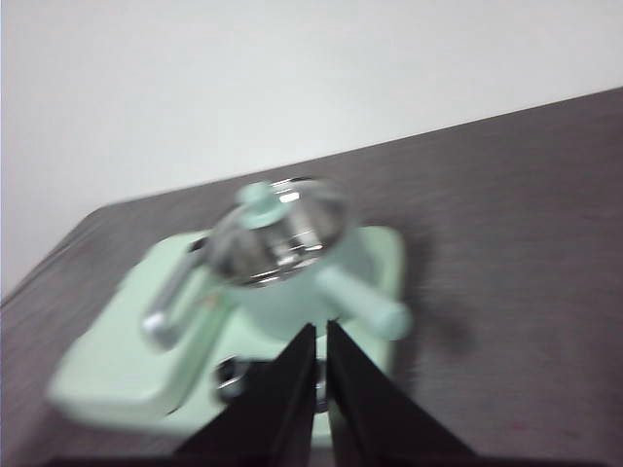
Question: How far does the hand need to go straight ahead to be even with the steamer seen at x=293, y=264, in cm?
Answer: 22.6

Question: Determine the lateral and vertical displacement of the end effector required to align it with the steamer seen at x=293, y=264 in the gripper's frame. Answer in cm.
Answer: left 2.2 / down 8.4

